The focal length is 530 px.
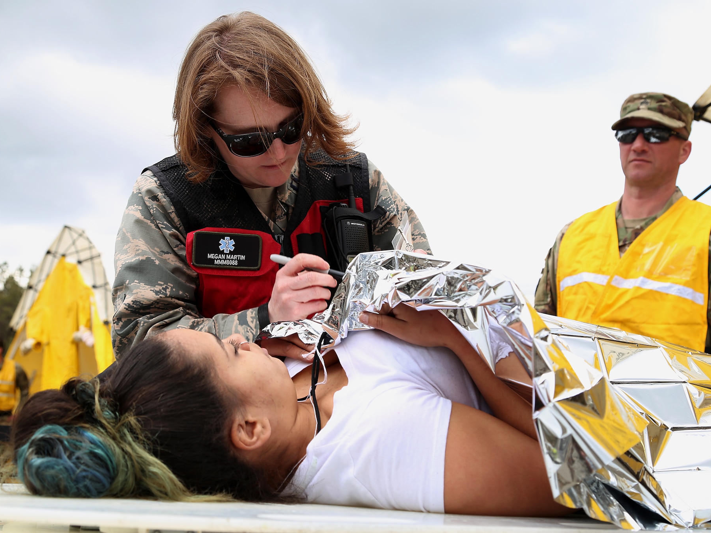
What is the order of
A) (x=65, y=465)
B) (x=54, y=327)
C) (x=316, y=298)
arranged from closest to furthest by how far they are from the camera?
1. (x=65, y=465)
2. (x=316, y=298)
3. (x=54, y=327)

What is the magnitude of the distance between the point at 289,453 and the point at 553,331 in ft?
2.64

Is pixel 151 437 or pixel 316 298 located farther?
pixel 316 298

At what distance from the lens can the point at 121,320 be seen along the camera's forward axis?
6.32 feet

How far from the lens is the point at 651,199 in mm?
3054

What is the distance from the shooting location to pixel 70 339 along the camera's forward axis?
19.3ft

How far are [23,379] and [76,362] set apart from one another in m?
1.64

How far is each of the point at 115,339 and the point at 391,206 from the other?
126cm

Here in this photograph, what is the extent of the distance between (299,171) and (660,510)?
1.78m

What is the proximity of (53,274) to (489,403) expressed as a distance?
20.3 feet

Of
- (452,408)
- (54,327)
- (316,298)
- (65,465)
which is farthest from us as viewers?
(54,327)

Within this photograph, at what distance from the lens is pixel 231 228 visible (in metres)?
2.14

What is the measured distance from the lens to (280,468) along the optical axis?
1.43 m

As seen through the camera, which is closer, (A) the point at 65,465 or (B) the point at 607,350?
(A) the point at 65,465

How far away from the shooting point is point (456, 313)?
1.34 m

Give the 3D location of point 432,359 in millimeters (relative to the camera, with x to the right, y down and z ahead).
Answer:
(223, 268, 1529)

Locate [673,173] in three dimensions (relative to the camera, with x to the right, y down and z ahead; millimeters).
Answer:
(1820, -530, 3046)

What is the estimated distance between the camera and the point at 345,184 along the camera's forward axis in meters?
2.30

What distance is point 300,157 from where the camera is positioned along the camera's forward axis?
2.39 meters

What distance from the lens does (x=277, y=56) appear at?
6.19ft

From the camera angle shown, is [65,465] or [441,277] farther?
[441,277]

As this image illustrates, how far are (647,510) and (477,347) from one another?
49cm

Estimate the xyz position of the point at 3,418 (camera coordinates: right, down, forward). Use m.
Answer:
(-4.60, 1.98, 6.81)
